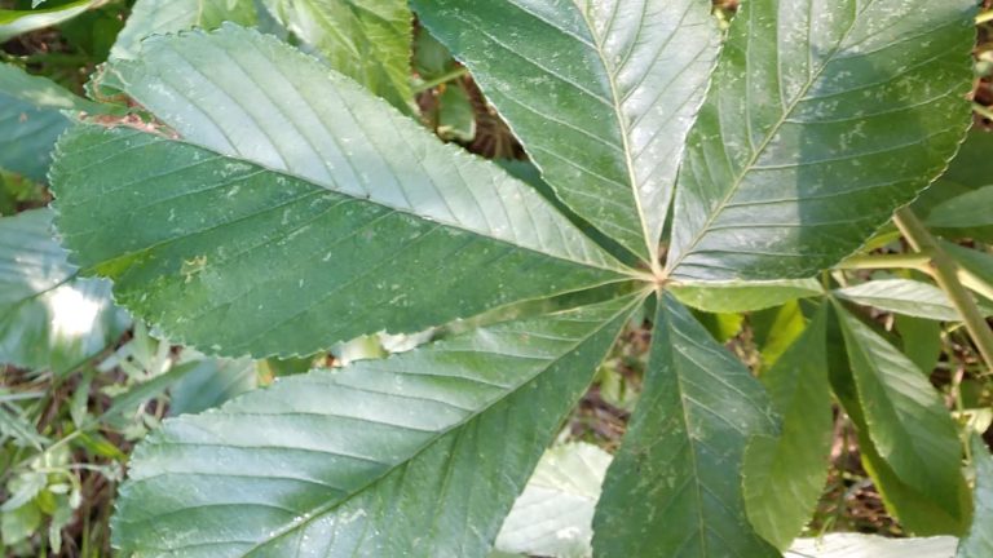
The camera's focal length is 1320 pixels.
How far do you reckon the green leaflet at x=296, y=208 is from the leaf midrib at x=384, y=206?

2.5 centimeters

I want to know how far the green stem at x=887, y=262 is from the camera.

44.4 centimeters

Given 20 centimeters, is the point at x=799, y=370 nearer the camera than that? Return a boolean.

false

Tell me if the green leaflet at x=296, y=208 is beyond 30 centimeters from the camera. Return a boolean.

true

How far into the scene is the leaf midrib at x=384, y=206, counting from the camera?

38.5 centimeters

